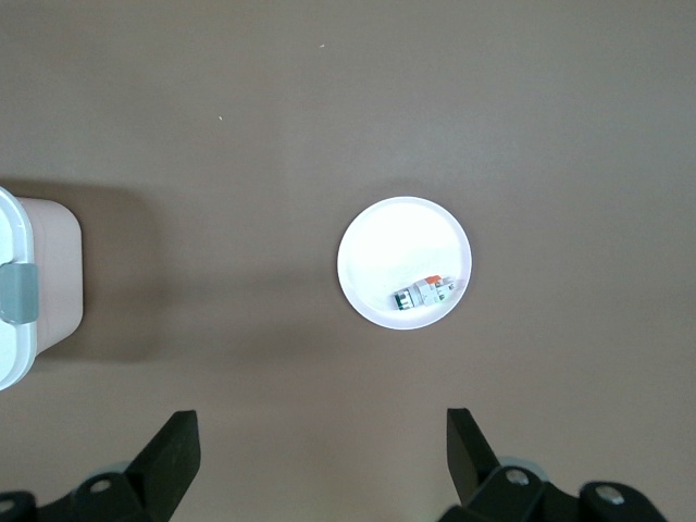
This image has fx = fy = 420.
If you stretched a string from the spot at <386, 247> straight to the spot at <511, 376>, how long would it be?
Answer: 268 millimeters.
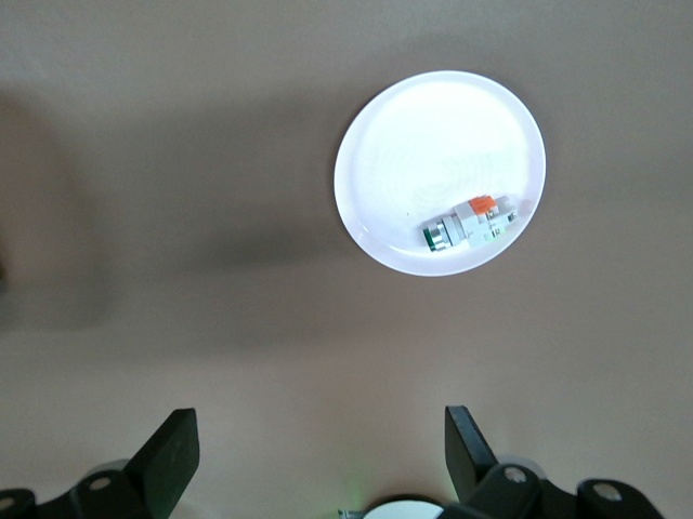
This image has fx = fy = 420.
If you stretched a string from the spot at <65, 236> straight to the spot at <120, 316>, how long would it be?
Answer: 103 millimeters.
